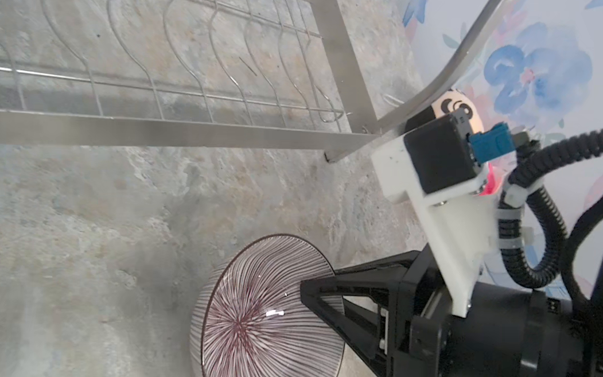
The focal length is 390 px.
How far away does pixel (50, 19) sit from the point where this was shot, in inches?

Roughly 10.0 in from the viewpoint.

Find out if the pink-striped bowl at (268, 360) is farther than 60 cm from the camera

Nope.

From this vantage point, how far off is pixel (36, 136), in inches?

Looks like 7.0 in.

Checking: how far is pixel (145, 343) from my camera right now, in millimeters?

Somewhere near 226 mm.

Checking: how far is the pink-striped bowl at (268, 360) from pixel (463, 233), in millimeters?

I get 150 mm.

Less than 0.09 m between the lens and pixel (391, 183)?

Nope.

